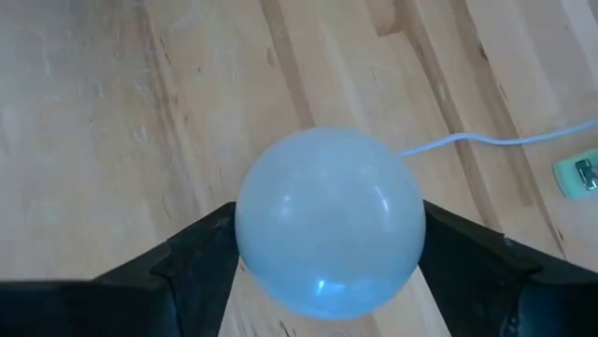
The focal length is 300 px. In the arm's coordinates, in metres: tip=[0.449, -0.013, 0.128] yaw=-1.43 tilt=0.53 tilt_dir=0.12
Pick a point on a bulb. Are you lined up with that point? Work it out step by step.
Bulb: at (331, 220)
Going straight down, the gripper lands at: (325, 220)
Offset right in the image ≈ -0.001 m
Offset up in the image ≈ 0.000 m
Image right, in the arm's axes = (cos(yaw), sin(yaw)) = (cos(-1.43), sin(-1.43)) = (0.140, -0.990)
Image up, in the arm's axes = (-sin(yaw), cos(yaw)) = (0.990, 0.140)
Move = offset right · image right + offset up · image up = -0.001 · (0.140, -0.990) + 0.000 · (0.990, 0.140) = (0.000, 0.001) m
Target = tip + move = (0.449, -0.013) + (0.000, 0.001) = (0.449, -0.012) m
Length of the move = √(0.000² + 0.001²) = 0.001 m
Lined up (within 0.02 m)? 0.001 < 0.02, so yes
